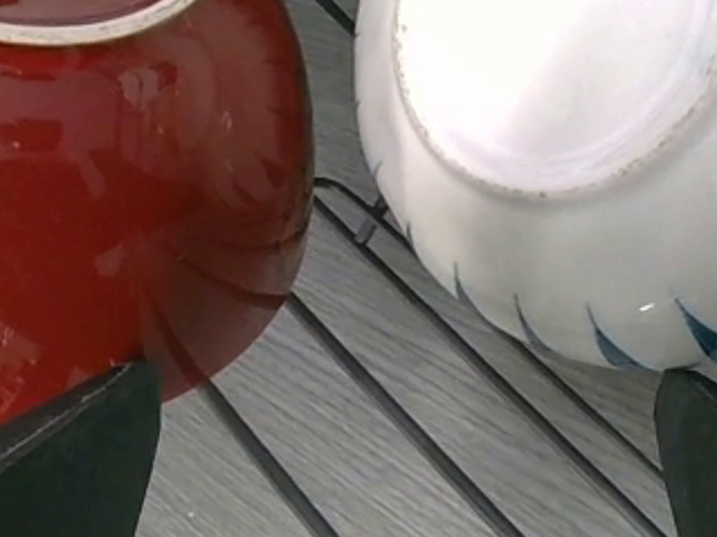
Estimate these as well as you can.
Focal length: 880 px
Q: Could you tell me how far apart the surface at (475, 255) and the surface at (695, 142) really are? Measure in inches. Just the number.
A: 1.4
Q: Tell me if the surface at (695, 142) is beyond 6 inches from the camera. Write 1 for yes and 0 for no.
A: 0
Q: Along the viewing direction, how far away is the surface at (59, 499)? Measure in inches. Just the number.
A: 4.5
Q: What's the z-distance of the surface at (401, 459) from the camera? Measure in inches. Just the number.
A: 9.2
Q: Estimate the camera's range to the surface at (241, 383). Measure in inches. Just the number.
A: 10.7
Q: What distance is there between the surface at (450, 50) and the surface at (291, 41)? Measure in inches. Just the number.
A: 1.3
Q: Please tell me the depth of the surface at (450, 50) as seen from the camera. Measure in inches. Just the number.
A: 5.2
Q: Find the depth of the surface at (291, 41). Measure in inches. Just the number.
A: 6.1
